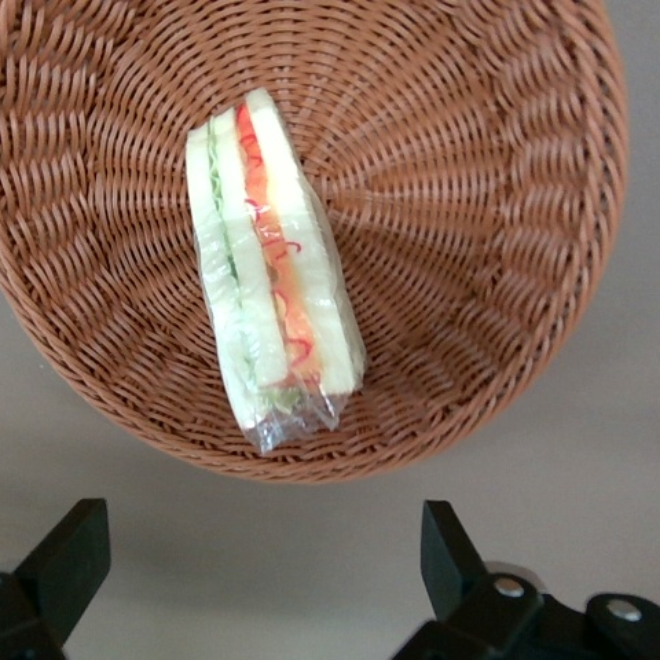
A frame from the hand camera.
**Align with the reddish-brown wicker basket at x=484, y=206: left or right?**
Right, judging by the image.

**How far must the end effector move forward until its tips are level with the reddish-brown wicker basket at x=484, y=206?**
That'd be 4.9 inches.

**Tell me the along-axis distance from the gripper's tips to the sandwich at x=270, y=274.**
The sandwich at x=270, y=274 is 2.2 inches ahead.

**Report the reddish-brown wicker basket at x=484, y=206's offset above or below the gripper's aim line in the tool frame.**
The gripper should go 3.9 inches up.

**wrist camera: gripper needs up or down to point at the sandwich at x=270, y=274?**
Up, in the image.

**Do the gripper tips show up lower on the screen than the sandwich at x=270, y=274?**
Yes.

